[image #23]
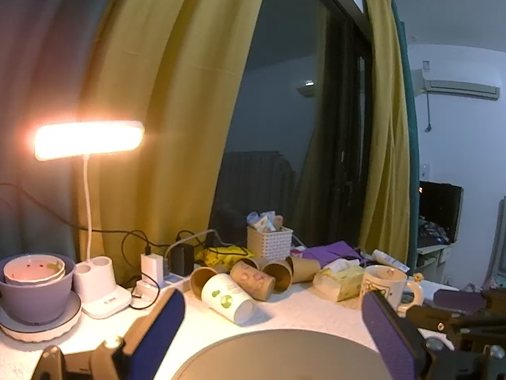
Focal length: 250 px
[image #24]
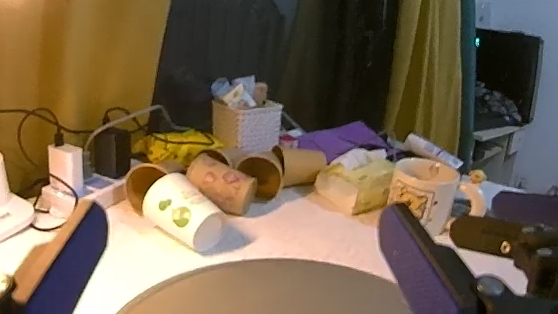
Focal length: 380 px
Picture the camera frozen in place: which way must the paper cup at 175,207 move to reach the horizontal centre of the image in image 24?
Right.
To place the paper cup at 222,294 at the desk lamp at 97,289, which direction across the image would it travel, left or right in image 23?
Left.
